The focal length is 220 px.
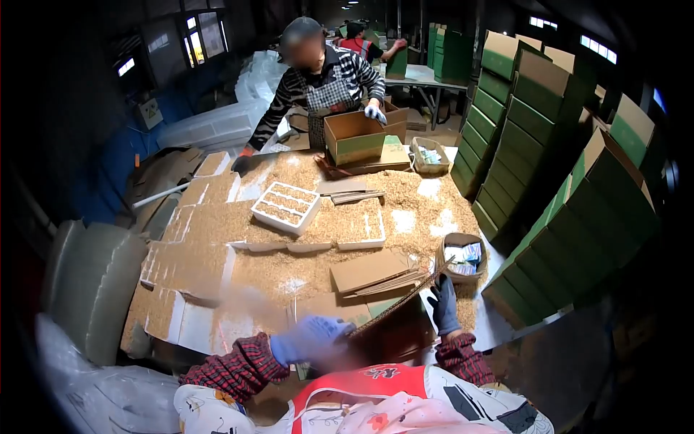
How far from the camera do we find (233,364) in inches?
10.54

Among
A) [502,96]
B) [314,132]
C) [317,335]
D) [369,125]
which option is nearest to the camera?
[317,335]

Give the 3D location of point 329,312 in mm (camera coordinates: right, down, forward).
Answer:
(-41, 309, 671)

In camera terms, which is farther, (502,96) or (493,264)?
(493,264)

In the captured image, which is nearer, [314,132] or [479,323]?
[479,323]

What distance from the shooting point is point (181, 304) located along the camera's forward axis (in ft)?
2.376

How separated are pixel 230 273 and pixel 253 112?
1916 millimetres

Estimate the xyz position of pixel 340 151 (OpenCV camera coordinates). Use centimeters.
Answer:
(-0.9, -31.0, 101.6)

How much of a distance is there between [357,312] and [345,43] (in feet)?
7.490

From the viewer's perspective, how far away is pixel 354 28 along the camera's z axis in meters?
1.529

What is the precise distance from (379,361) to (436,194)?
818 mm

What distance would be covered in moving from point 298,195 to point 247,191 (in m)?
0.425

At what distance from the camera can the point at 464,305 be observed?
68.5 centimetres

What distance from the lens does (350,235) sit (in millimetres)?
847

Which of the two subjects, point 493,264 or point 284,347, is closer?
point 284,347

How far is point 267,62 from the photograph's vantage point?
2.357m

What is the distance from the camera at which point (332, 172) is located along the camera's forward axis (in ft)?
3.641

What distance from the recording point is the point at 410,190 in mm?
1028

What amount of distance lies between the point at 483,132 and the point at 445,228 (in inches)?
18.32

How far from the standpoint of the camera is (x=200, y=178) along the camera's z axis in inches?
44.48

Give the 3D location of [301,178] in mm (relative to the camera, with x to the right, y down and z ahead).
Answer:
(-214, -202, 1152)

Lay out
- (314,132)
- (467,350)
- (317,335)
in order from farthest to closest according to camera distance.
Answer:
(314,132) → (467,350) → (317,335)

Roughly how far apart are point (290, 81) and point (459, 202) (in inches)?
41.29
